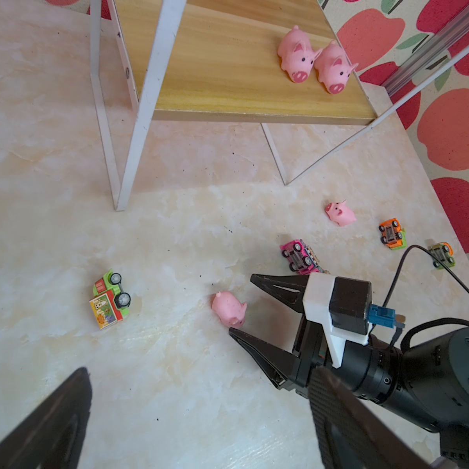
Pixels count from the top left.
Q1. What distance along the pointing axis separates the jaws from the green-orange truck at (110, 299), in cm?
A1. 14.3 cm

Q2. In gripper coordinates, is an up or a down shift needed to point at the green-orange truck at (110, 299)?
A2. Down

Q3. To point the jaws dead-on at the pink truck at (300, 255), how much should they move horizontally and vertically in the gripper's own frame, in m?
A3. Right: 0.141 m and down: 0.114 m

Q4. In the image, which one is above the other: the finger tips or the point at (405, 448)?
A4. The finger tips

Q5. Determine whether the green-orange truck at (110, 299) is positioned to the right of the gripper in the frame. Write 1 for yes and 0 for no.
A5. 0

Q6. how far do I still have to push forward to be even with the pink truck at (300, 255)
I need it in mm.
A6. 260 mm

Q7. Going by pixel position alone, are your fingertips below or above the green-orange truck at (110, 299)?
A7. Below

